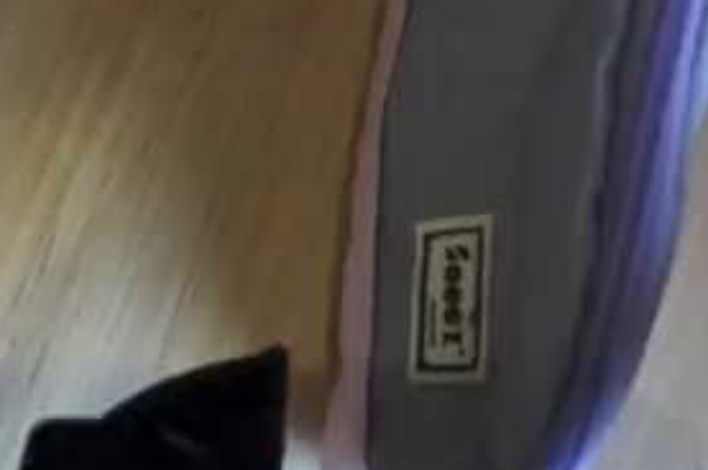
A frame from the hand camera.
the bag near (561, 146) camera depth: 191 mm
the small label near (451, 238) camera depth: 221 mm
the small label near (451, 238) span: 38 mm
